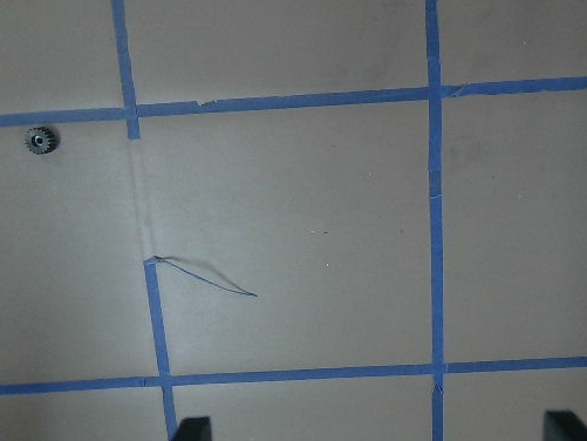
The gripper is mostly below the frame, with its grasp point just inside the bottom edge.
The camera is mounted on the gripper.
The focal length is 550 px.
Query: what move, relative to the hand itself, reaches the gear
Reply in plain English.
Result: You'd move 252 mm to the left, 98 mm up and 297 mm forward.
